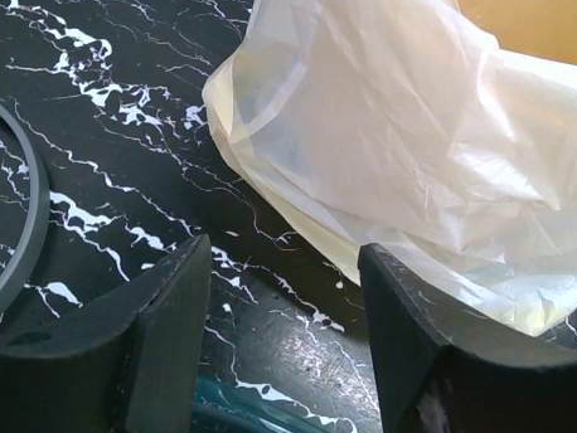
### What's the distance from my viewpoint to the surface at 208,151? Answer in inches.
16.7 in.

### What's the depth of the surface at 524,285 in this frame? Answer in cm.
25.1 cm.

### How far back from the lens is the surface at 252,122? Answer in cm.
28.0 cm.

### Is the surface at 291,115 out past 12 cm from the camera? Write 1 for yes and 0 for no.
1

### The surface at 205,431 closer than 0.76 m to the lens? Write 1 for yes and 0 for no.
1

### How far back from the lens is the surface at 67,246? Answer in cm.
38.0 cm.

